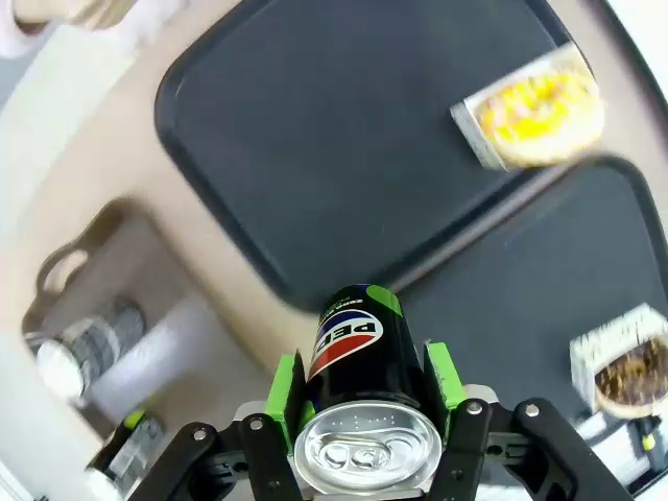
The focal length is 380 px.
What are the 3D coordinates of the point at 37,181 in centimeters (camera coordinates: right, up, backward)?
(-33.4, 8.4, -32.7)

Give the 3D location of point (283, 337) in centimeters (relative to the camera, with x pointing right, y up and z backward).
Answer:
(-4.7, -7.6, -34.4)

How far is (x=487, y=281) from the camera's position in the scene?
31.1 centimetres

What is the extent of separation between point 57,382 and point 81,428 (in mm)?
265

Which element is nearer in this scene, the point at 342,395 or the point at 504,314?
the point at 342,395

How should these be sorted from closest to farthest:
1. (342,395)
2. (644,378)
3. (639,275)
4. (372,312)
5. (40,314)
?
(342,395) → (372,312) → (644,378) → (639,275) → (40,314)

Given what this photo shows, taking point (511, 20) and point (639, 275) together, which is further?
point (639, 275)

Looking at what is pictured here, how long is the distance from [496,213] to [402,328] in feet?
0.611

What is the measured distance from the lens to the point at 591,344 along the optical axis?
0.992 feet

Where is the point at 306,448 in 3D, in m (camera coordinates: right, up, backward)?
(-0.008, -0.058, -0.104)

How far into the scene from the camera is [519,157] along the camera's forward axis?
21.2cm

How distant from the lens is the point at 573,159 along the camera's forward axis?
277 mm

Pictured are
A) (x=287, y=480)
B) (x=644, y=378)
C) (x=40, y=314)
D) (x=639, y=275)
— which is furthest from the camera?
(x=40, y=314)

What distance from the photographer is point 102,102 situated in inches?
11.77

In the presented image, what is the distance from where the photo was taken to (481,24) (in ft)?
0.827

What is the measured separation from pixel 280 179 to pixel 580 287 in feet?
0.959

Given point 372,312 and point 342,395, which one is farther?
point 372,312

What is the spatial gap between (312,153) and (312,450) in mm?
238

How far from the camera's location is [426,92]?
0.274 meters

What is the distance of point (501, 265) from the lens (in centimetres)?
30.6

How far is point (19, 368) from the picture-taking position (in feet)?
1.344

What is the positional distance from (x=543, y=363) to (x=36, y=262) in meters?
0.576

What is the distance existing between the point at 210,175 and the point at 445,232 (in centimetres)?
20.4
